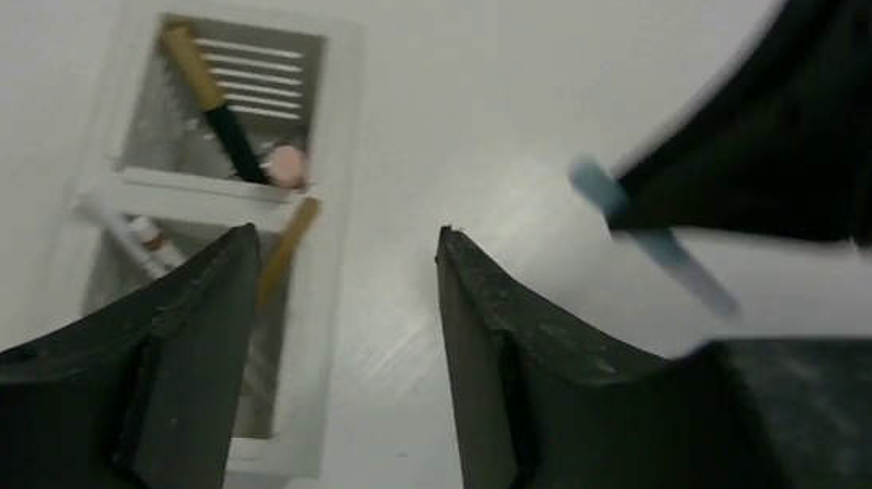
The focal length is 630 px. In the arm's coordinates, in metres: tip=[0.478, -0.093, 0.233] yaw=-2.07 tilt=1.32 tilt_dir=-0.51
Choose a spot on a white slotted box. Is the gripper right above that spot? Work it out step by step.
White slotted box: pixel (285, 67)
Spot straight below the gripper: (342, 371)
Offset right in the image ≈ -0.030 m
Offset up in the image ≈ 0.127 m
Image right, in the arm's axes = (cos(yaw), sin(yaw)) = (cos(-2.07), sin(-2.07)) = (-0.479, -0.878)
Image up, in the arm's axes = (-sin(yaw), cos(yaw)) = (0.878, -0.479)
Move = offset right × image right + offset up × image up = -0.030 × (-0.479, -0.878) + 0.127 × (0.878, -0.479) = (0.126, -0.034) m
Goal = tip + move = (0.478, -0.093) + (0.126, -0.034) = (0.604, -0.127) m
Distance to move = √(0.126² + (-0.034)²) = 0.131 m
Lined up (within 0.02 m)? 0.131 ≥ 0.02, so no
